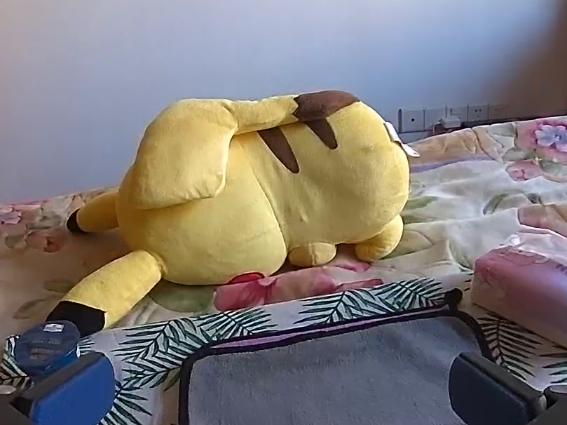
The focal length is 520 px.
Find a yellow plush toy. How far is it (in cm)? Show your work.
Position in the image: (260, 185)
Opposite edges: (199, 99), (242, 277)
Span in the image = √((242 − 199)² + (277 − 99)²) = 183 px
True span ≈ 22.9 cm
Depth = focal length × true span ÷ span in the image = 520 × 22.9 ÷ 183 = 65.1 cm
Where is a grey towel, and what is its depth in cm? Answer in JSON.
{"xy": [323, 403], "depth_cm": 43.8}
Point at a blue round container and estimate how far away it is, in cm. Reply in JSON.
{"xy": [46, 347], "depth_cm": 44.5}
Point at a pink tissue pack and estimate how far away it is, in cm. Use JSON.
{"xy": [554, 298], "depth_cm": 46.4}
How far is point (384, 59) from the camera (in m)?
1.613
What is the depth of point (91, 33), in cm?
145.1
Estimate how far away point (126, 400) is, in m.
0.466
